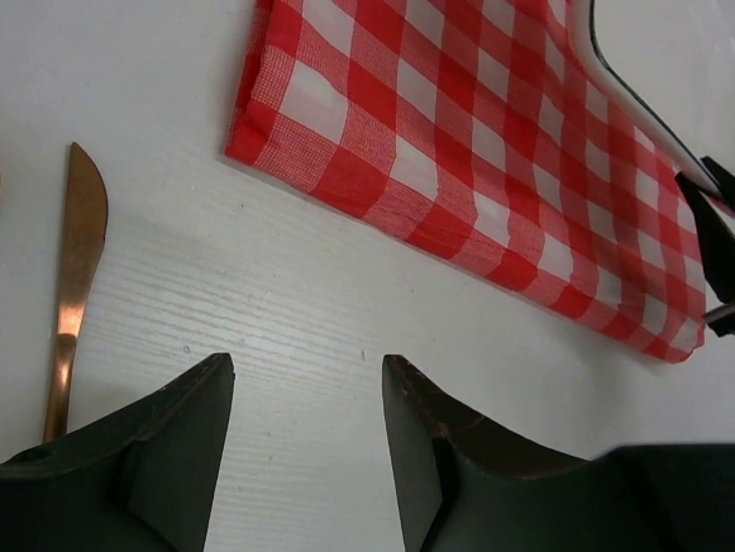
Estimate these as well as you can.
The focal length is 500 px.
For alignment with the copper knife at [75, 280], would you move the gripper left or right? Hmm, left.
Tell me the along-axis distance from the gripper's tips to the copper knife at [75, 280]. Around 0.040 m to go.
